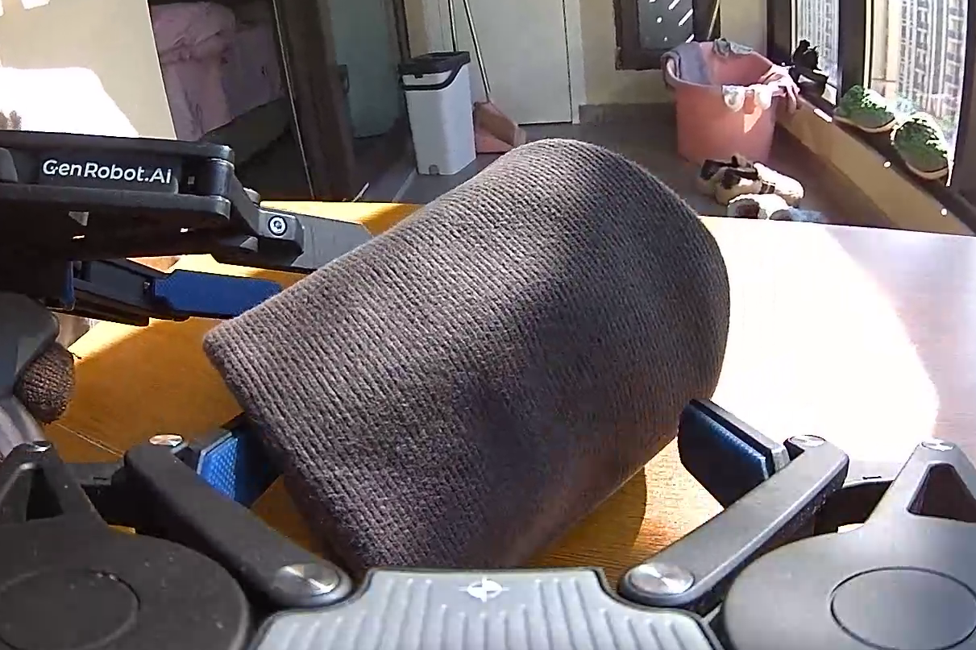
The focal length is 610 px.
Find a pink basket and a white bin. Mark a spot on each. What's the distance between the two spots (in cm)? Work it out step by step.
Pink basket: pixel (712, 130), depth ≈ 183.8 cm
White bin: pixel (438, 94), depth ≈ 190.4 cm
Offset in the image plane ≈ 89.5 cm
Depth offset = 190.4 − 183.8 = 6.6 cm
Distance = √(offset in the image plane² + depth offset²) = √(89.5² + 6.6²) = 89.7 cm
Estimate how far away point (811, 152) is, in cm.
180.2
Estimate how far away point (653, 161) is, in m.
2.009
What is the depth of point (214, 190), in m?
0.137
